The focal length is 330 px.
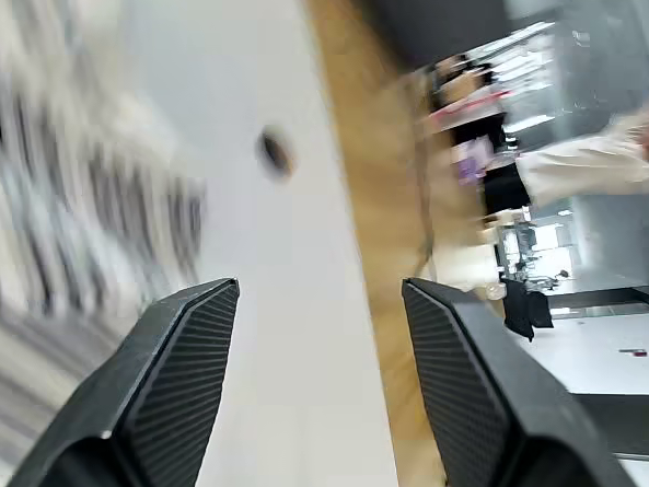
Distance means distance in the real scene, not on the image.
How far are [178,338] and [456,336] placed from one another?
0.056 metres

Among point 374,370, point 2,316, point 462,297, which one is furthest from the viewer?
point 374,370

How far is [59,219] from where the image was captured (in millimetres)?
146

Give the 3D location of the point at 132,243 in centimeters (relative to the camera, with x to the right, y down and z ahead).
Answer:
(-9.9, 0.0, 17.3)

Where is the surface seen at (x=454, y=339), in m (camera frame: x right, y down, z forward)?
(0.027, 0.020, 0.067)

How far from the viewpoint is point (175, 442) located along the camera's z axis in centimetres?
6.4

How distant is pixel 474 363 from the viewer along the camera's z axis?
0.060m

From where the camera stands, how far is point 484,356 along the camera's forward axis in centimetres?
6.0

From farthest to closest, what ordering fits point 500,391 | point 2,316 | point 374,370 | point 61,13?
point 374,370 > point 61,13 > point 2,316 > point 500,391

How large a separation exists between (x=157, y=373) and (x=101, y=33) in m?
0.199

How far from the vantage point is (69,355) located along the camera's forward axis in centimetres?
14.0

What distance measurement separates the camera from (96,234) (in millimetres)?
159

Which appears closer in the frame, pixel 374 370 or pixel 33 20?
pixel 33 20

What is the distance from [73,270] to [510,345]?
16.9 centimetres

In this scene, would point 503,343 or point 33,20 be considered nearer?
point 503,343

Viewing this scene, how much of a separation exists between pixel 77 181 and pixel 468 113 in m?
1.048

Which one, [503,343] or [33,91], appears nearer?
[503,343]

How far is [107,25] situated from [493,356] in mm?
235

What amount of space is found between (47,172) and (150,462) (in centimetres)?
14.4

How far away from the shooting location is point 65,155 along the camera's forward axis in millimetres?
153

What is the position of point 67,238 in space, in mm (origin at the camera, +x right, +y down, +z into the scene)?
(-113, -2, 147)

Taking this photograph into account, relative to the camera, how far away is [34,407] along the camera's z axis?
126 mm

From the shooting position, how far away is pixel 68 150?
155 millimetres
